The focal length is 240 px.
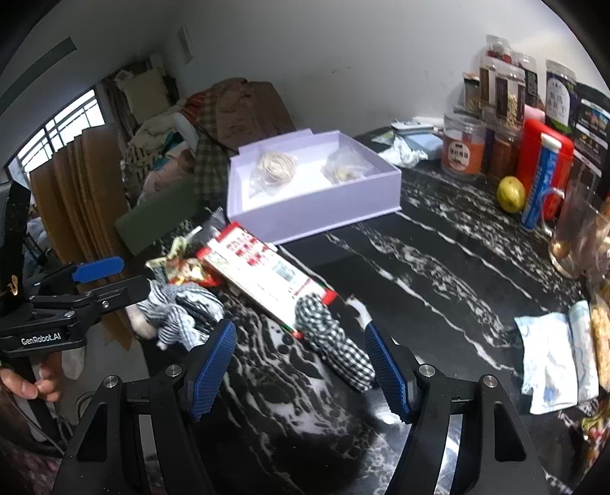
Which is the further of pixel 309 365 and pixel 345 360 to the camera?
pixel 309 365

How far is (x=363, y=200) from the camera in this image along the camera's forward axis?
0.922ft

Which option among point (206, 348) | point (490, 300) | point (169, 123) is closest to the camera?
point (206, 348)

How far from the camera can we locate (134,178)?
1601 mm

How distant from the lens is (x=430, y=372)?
7.0 centimetres

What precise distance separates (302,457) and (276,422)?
36 mm

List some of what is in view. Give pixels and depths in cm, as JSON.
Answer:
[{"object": "rolled checked cloth", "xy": [332, 339], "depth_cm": 17.0}, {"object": "lilac open box", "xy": [317, 213], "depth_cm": 27.9}]

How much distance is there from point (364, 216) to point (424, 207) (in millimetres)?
95

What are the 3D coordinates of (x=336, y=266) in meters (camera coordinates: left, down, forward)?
(-0.038, 0.007, 0.253)

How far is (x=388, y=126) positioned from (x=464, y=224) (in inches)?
19.75

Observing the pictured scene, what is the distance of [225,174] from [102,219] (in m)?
0.570

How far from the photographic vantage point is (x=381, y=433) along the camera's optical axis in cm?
13.0

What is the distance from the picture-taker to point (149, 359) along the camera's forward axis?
20.7 cm

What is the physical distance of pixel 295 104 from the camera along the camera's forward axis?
0.879m

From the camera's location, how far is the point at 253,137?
2.701ft

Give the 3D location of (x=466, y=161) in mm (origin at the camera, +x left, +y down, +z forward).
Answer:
(-285, -172, 306)

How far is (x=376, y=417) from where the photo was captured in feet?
0.460

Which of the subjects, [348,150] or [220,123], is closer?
[348,150]
